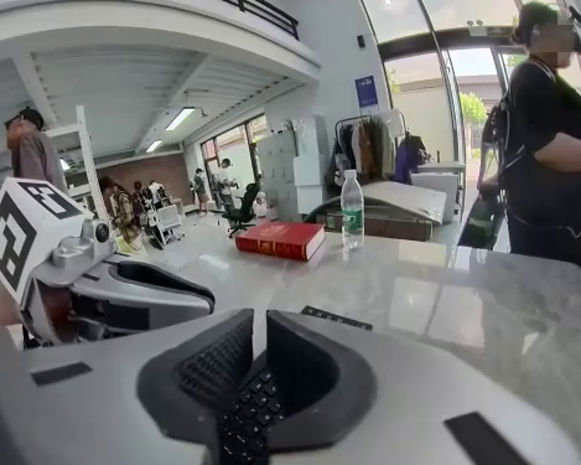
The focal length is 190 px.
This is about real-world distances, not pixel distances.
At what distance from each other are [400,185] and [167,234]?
4.76m

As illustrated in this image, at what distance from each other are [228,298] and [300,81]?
3612 mm

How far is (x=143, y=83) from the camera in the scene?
1.71m

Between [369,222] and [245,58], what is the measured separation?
249.9cm

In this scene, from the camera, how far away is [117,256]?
0.14 m

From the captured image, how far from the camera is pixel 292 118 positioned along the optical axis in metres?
3.31

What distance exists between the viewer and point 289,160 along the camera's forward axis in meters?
3.28

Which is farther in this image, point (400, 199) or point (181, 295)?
point (400, 199)

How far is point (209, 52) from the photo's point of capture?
54.81 inches

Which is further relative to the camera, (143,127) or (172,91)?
(143,127)

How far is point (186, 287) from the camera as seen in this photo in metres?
0.16

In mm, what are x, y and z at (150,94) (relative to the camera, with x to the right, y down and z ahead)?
(-2255, -2292, 2071)

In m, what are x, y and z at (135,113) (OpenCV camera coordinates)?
(-2.924, -2.298, 2.413)

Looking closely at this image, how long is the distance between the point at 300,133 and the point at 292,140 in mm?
187

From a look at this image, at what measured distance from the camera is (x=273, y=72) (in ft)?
8.74

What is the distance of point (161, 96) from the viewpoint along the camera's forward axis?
2.25 m

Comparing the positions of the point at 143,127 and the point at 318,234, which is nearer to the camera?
the point at 318,234

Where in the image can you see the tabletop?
(456, 290)
